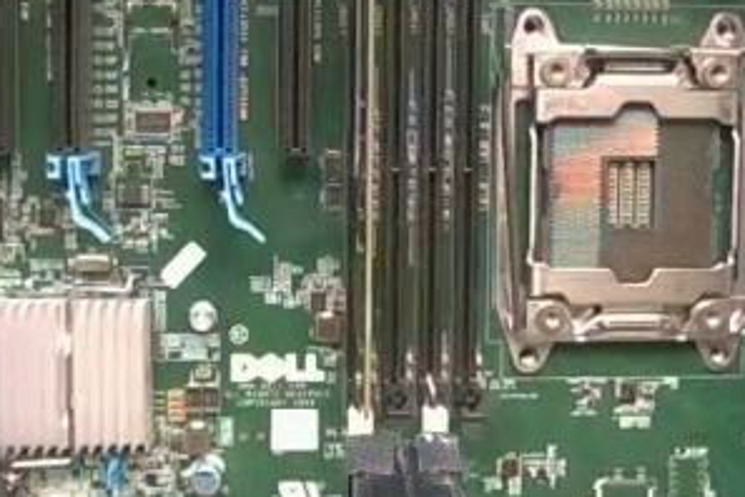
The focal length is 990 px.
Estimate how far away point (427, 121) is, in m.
0.281
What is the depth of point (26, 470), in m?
0.277
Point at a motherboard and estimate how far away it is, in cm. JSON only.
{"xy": [380, 121], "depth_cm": 28.0}
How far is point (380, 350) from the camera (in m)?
0.281
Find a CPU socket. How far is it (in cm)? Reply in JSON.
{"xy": [625, 184], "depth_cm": 28.4}
